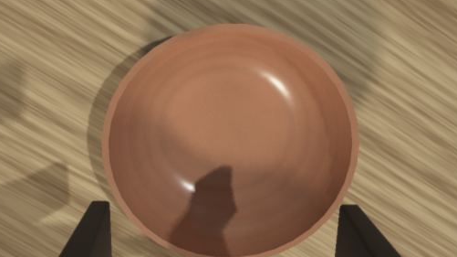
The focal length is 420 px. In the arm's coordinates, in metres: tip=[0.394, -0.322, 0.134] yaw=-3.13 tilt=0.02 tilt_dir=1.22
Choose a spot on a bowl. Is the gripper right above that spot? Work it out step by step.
Bowl: at (230, 143)
Where the gripper would land: (214, 143)
Gap right in the picture ≈ 0.007 m
Gap up in the picture ≈ 0.000 m
Picture right, in the arm's axes = (cos(yaw), sin(yaw)) = (cos(-3.13), sin(-3.13)) = (-1.000, -0.012)
Picture up, in the arm's axes = (-sin(yaw), cos(yaw)) = (0.012, -1.000)
Move = gap right * picture right + gap up * picture up = 0.007 * (-1.000, -0.012) + 0.000 * (0.012, -1.000) = (-0.007, 0.000) m
Target = tip + move = (0.394, -0.322) + (-0.007, 0.000) = (0.387, -0.322) m
Length of the move = sqrt((-0.007)^2 + 0.000^2) = 0.007 m
Lined up (within 0.02 m)? 0.007 < 0.02, so yes
